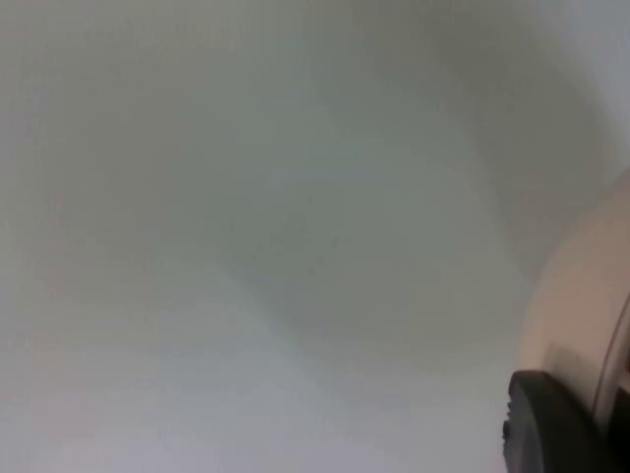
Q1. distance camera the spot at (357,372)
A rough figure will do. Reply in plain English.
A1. The depth of the spot at (357,372) is 0.24 metres.

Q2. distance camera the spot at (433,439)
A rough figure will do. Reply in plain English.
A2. The depth of the spot at (433,439) is 0.25 metres.

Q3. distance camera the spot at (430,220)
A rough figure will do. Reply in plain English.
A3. The depth of the spot at (430,220) is 0.23 metres.

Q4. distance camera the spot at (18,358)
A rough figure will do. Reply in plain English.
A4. The depth of the spot at (18,358) is 0.22 metres.

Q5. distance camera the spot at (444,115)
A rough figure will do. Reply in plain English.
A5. The depth of the spot at (444,115) is 0.23 metres.

